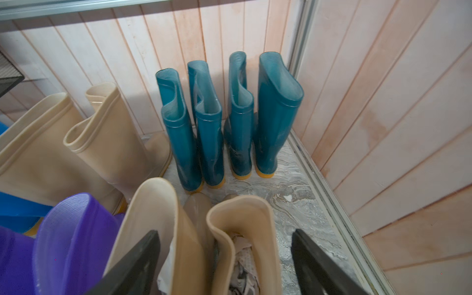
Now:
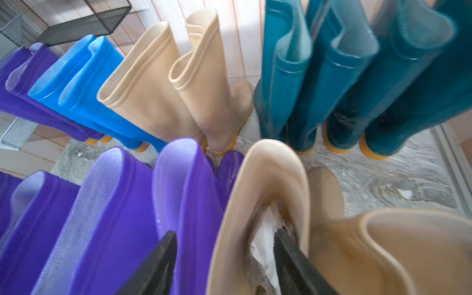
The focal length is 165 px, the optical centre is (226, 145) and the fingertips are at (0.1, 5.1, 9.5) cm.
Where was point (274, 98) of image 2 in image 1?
[174, 147]
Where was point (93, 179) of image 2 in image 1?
out of view
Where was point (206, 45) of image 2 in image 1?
[107, 111]
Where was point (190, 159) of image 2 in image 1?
[82, 214]
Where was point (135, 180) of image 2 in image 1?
[12, 252]
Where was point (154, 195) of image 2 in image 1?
[34, 260]
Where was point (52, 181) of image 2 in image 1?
out of view
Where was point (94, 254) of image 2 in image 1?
out of view
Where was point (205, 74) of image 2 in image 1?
[108, 135]
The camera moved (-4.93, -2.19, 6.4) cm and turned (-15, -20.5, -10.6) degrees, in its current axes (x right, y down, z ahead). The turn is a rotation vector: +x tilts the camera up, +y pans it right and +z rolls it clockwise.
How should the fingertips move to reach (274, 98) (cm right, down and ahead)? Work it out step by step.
In image 1: (174, 147)
Lens distortion: small
Without the rotation = (174, 147) rotated by (15, 20.5, 10.6) degrees = (238, 99)
Parallax in x = 238 - 274 = -36 px
Pixels from centre = 238 - 226 = 12 px
Depth = (focal length * move right - pixels from centre * move ahead) / parallax = (165 * (-4.93) - 12 * 6.4) / (-36) = (-813.45 - 76.8) / (-36) = -890.25 / (-36) = 24.7 cm
Right of the camera ≈ 7.2 cm
Down from the camera ≈ -6.6 cm
Offset = (right, down, depth) - fingertips = (7.2, -6.6, 24.7) - (0.1, 5.1, 9.5) = (7.1, -11.7, 15.2) cm
Between the fingers? no
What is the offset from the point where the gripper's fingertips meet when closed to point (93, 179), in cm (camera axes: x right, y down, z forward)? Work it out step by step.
In image 1: out of view, so can't triangulate
Estimated depth ≈ 17.7 cm
Right of the camera ≈ -14.2 cm
Down from the camera ≈ 3.4 cm
Offset = (right, down, depth) - fingertips = (-14.2, 3.4, 17.7) - (0.1, 5.1, 9.5) = (-14.3, -1.7, 8.2) cm
Between the fingers? no
